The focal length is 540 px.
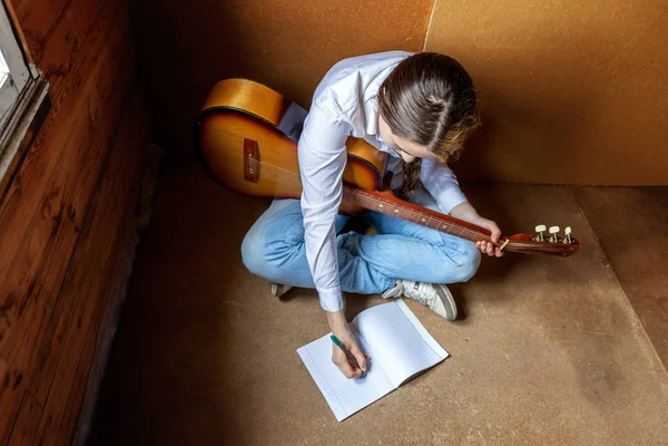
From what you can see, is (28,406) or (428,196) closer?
(28,406)

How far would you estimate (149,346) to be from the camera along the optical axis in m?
1.29

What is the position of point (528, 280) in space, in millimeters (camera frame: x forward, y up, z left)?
(1511, -160, -541)

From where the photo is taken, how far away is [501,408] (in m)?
1.26

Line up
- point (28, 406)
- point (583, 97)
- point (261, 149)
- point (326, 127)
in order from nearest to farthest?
point (28, 406)
point (326, 127)
point (261, 149)
point (583, 97)

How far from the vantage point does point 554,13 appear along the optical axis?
133 cm

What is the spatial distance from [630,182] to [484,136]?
57 centimetres

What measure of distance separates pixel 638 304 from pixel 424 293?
61 cm

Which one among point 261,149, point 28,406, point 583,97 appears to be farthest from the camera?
point 583,97

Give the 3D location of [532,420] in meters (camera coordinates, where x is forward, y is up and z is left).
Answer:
(1.24, -0.45, -0.46)

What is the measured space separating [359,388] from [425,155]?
552mm

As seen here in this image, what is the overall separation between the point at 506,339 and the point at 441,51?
2.48ft

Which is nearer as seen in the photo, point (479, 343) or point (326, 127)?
point (326, 127)

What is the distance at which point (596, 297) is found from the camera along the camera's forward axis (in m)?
1.49

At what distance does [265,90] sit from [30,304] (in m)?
0.66

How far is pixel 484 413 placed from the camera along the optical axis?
49.1 inches

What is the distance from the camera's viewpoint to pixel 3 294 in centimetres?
79

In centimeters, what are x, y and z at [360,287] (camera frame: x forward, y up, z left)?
(139, -16, -7)

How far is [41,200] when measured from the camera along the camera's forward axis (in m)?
0.90

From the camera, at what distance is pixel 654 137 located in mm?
1659

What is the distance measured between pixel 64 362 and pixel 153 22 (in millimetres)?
852

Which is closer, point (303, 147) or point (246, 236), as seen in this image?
point (303, 147)

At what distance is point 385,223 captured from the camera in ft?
4.78
